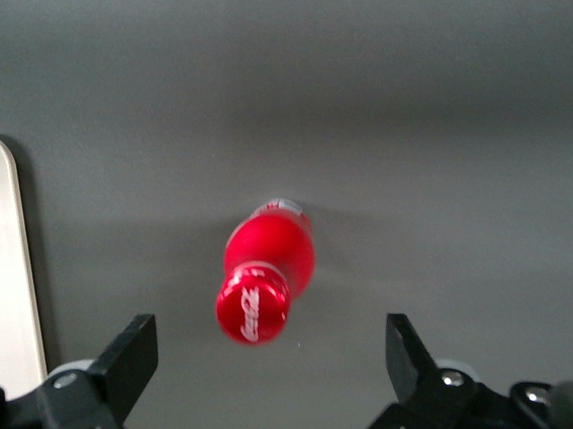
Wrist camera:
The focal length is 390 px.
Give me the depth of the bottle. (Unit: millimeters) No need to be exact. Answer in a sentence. The bottle has a depth from the camera of 188 millimetres.
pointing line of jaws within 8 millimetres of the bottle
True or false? False.
